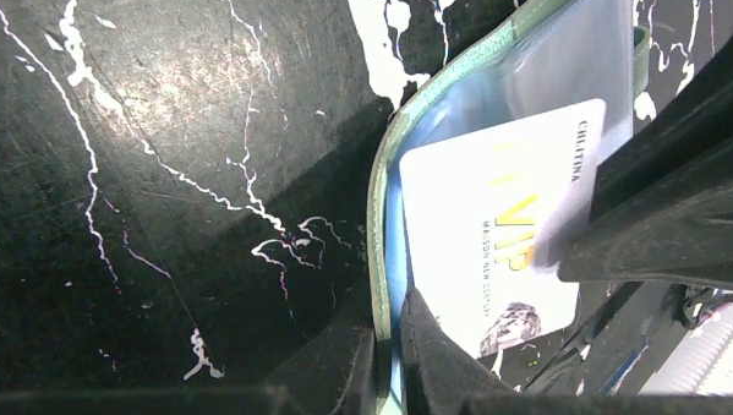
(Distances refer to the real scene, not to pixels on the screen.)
The straight-line distance between pixel column 441, row 175 and pixel column 490, row 65 is 4.4 centimeters.
Pixel column 732, row 280 appears at a camera distance of 14.0 centimeters.
Pixel column 441, row 175 sits 12.5 centimeters from the camera.
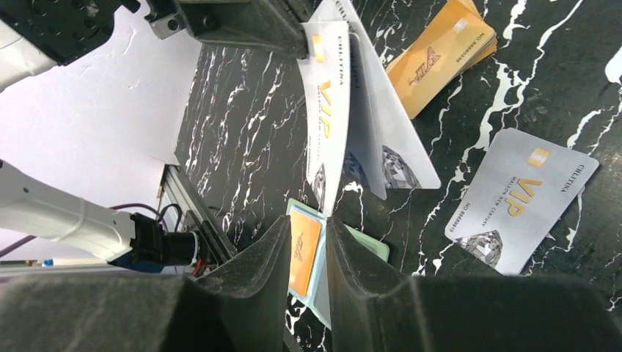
The straight-line distance between pixel column 15, row 15 and pixel column 295, row 277 is 32.1 centimeters.
Pixel column 44, row 270 appears at a camera distance of 73.2 centimeters.
Pixel column 295, row 277 sits 36.0 centimeters from the camera.
